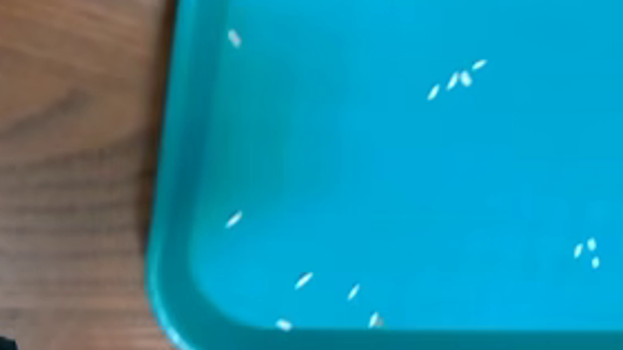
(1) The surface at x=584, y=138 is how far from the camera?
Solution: 27.6 centimeters
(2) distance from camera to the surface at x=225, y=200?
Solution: 24.9 centimeters
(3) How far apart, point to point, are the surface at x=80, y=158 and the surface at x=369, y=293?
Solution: 11.5 centimeters
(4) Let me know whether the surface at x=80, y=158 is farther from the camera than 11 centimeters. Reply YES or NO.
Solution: YES
